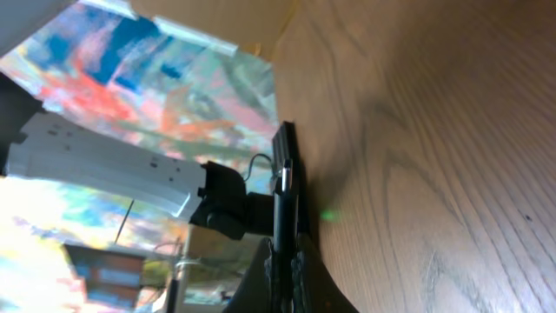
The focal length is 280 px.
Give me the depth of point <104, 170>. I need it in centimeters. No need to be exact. 31 cm
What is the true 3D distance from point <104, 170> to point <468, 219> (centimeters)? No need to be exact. 35 cm
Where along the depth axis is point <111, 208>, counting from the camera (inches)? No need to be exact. 58 in
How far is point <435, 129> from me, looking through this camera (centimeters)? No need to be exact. 25 cm
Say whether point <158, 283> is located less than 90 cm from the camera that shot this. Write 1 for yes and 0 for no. 0
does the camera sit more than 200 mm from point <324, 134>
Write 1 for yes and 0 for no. 1
